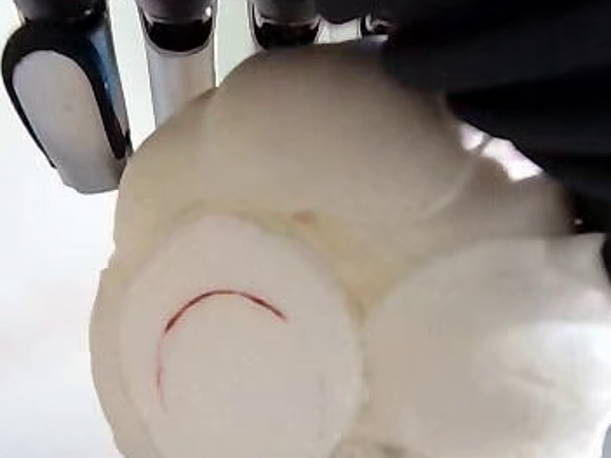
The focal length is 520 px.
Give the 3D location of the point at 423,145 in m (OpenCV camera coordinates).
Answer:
(0.014, -0.010, 0.069)

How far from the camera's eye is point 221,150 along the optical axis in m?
0.078

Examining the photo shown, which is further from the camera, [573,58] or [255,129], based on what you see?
[255,129]

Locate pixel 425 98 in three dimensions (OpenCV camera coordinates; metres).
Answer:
(0.015, -0.016, 0.070)

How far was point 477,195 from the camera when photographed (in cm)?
6.9

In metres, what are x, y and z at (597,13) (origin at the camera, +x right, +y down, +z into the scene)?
(0.025, -0.018, 0.051)

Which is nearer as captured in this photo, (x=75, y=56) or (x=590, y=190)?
(x=590, y=190)

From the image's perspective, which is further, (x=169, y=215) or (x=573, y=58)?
(x=169, y=215)

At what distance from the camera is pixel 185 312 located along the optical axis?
0.078m

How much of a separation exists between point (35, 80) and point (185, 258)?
0.051m

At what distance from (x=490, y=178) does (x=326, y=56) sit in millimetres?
28

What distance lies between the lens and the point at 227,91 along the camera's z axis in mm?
79

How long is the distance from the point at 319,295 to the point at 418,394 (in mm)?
19

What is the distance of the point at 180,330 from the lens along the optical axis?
0.079 m

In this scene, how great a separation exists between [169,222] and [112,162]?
0.153 ft

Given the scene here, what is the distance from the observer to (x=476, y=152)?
0.228 feet

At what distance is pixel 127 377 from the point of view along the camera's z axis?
8.7 centimetres

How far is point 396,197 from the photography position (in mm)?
69

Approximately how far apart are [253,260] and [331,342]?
0.052 feet

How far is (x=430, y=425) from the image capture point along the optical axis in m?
0.071
